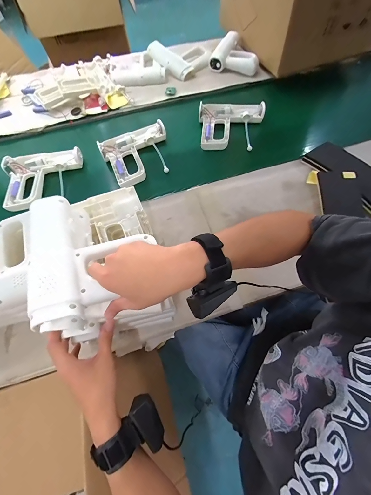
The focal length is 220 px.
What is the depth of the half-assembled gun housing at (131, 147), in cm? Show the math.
Opposite edges: (101, 155), (166, 132)
Real span: about 21.2 cm
Span in pixels = sqrt((166 - 101)^2 + (155 - 132)^2) = 69 px
Depth = focal length * real span / span in pixels = 220 * 21.2 / 69 = 67.6 cm
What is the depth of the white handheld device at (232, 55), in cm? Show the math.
Opposite edges: (209, 59), (258, 59)
Real span: about 19.1 cm
Span in pixels = 258 - 209 = 49 px
Depth = focal length * real span / span in pixels = 220 * 19.1 / 49 = 85.8 cm
